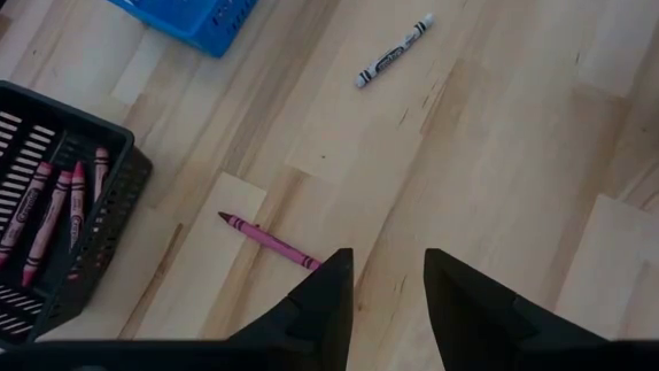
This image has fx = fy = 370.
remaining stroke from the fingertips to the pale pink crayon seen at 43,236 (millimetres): 160
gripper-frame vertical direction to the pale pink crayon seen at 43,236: down
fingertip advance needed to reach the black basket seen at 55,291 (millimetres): 103
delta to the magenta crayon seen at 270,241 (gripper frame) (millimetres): left 79, down 68, forward 158
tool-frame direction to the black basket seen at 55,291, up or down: down
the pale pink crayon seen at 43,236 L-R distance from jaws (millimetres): left 256
